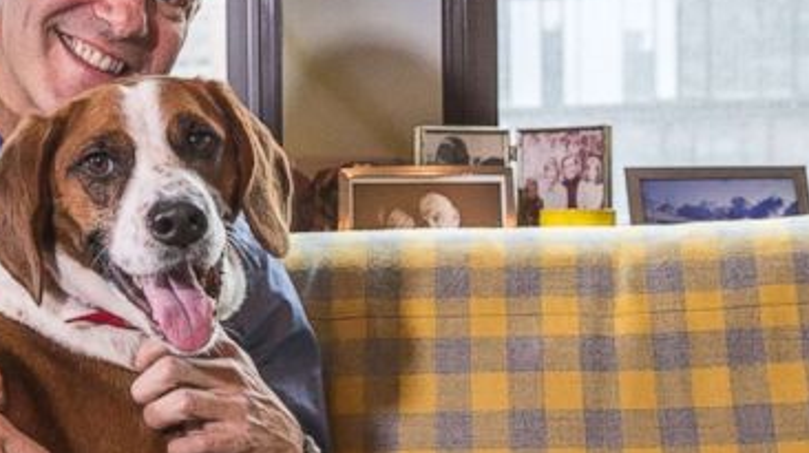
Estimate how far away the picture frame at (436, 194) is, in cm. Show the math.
Opposite edges: (339, 199), (511, 194)
True size ≈ 25.6 cm
Size in the image = √((511 − 339)² + (199 − 194)²) = 172 px
Focal length ≈ 2050 px
Depth = focal length × true size ÷ size in the image = 2050 × 25.6 ÷ 172 = 305.1 cm
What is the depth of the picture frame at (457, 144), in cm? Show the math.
Opposite edges: (413, 144), (512, 147)
True size ≈ 15.5 cm
Size in the image = √((512 − 413)² + (147 − 144)²) = 99 px
Depth = focal length × true size ÷ size in the image = 2050 × 15.5 ÷ 99 = 321.0 cm
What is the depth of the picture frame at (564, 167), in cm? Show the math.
Opposite edges: (515, 169), (614, 169)
True size ≈ 15.4 cm
Size in the image = 614 − 515 = 99 px
Depth = focal length × true size ÷ size in the image = 2050 × 15.4 ÷ 99 = 318.9 cm
